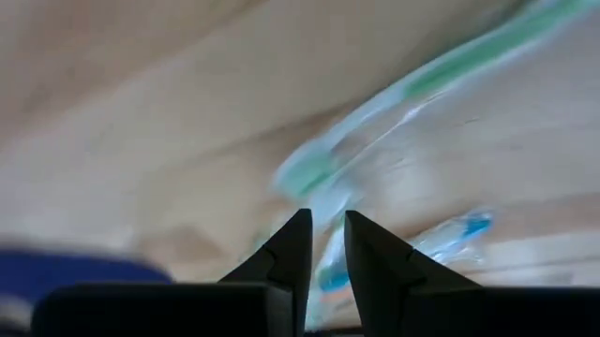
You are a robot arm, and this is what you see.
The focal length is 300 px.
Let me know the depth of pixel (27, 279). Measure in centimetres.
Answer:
Close to 27.2 cm.
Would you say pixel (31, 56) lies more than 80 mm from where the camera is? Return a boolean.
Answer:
True
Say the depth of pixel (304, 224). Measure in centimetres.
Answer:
9.1 cm.
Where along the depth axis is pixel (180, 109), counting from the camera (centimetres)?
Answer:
I'd say 11.9 cm.
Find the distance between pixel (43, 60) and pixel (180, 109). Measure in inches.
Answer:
That's roughly 1.9 in.
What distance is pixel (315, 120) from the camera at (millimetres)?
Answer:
The depth is 119 mm.
